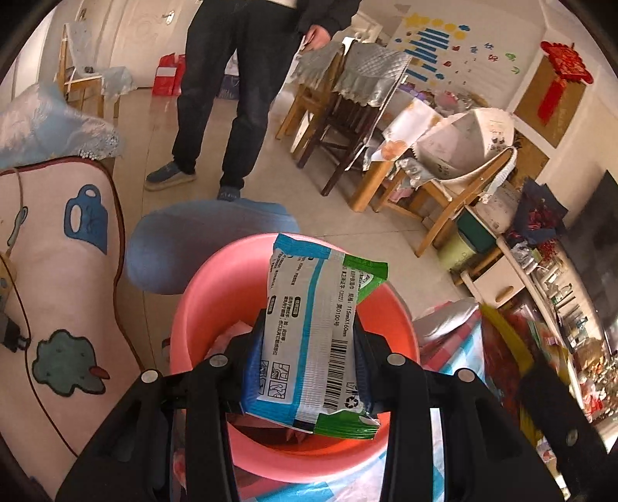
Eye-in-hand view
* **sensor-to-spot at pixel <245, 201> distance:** 303 mm.
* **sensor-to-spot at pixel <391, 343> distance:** 222 mm.
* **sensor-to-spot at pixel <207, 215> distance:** 261 mm.
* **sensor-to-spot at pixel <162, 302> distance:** 610 mm.
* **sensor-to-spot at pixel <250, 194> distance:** 1134 mm.
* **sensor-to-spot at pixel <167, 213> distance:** 235 mm.
